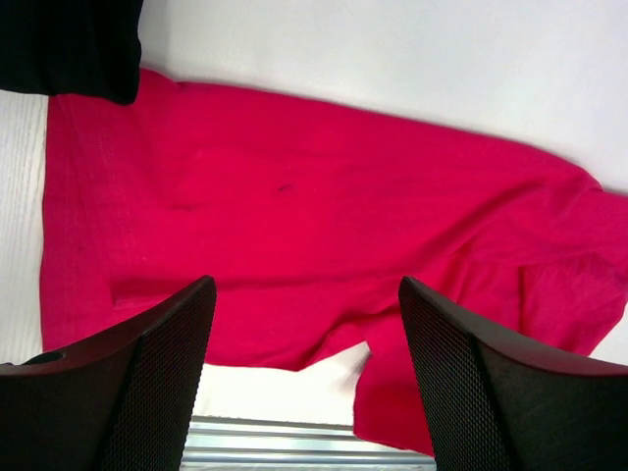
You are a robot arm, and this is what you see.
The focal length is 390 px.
> Please verify whether the lens is less than 400 mm from point [161, 201]. True or false?
True.
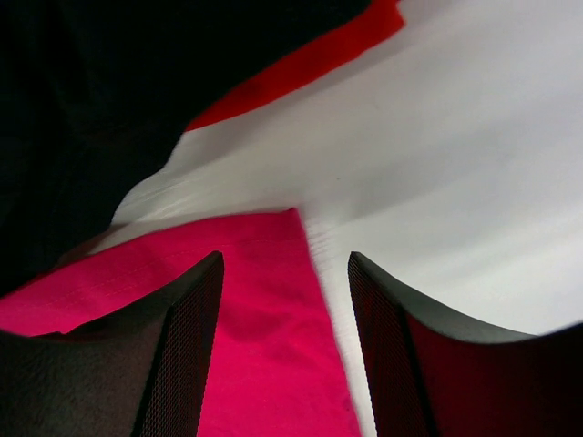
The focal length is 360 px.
> Please verify whether the lens is less than 340 mm from point [516, 314]. True or false?
True.
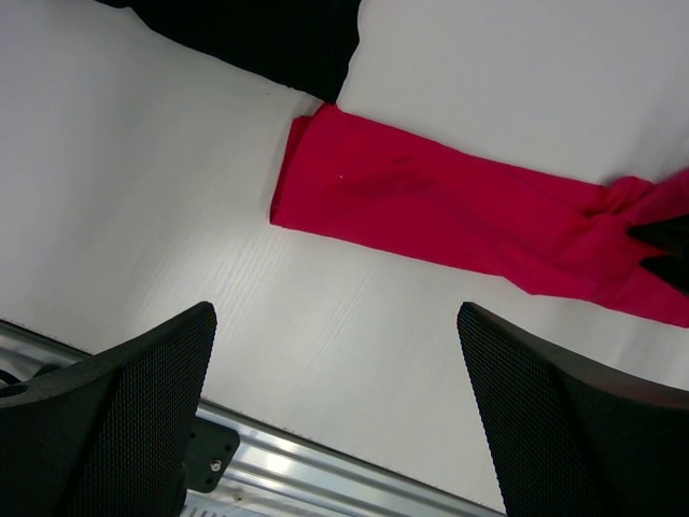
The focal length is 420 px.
> Please verify whether the lens is less than 1000 mm from point [573, 126]. True or false?
True.
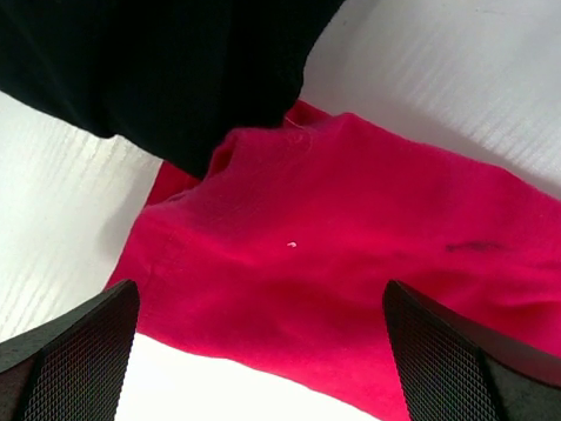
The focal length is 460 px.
> Please verify whether the lens is less than 100 mm from point [109, 159]. True or false?
False.
